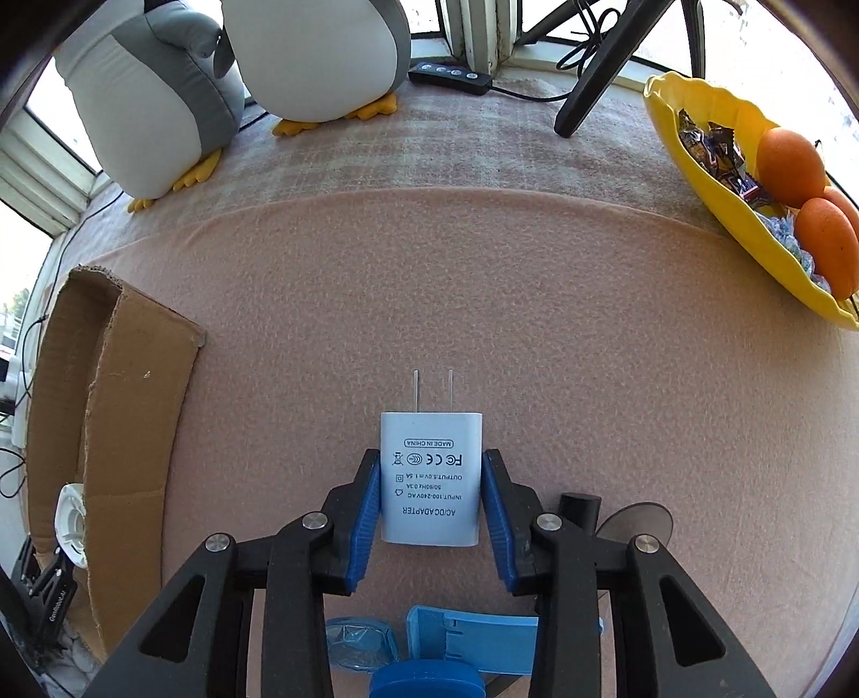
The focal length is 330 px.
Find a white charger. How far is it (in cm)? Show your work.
Location: (430, 451)
Edge pixels: (380, 457), (481, 459)
Size in the image = sqrt((481 - 380)^2 + (459 - 457)^2) = 101 px
Physical size ≈ 3.3 cm
Distance from the camera = focal length * physical size / size in the image = 330 * 3.3 / 101 = 10.8 cm
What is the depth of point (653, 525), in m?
0.108
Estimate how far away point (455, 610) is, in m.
0.113
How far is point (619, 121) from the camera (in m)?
0.164
